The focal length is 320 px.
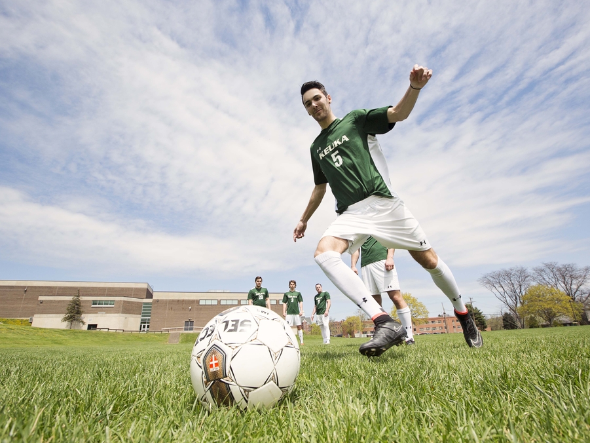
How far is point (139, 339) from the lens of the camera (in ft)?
123

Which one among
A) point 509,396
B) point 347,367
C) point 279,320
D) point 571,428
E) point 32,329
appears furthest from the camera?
point 32,329

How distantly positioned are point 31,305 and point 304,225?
84.0 m

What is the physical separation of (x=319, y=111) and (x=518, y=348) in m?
4.26

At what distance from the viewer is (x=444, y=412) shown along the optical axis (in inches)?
63.9

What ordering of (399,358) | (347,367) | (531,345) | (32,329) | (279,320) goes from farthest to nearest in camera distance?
1. (32,329)
2. (531,345)
3. (399,358)
4. (347,367)
5. (279,320)

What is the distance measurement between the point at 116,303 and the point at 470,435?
79502 millimetres

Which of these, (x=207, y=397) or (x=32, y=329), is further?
(x=32, y=329)

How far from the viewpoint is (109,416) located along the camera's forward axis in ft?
6.10

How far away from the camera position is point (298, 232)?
5.15 metres

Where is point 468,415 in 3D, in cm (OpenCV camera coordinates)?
(85, 95, 154)

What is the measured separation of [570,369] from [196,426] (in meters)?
2.43

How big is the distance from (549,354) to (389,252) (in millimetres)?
4398

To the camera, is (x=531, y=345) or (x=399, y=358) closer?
(x=399, y=358)

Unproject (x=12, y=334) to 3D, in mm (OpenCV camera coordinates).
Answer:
(-22437, 9000, 26465)

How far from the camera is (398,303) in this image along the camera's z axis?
732 cm

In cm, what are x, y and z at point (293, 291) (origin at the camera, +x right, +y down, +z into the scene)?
(-7, 357, 1631)

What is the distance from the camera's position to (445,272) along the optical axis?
4.50 meters

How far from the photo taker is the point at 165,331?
70.2m

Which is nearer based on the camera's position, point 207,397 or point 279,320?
point 207,397

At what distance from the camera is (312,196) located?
4.99 m

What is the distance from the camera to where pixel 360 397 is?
2.01 m

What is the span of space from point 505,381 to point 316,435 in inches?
55.6
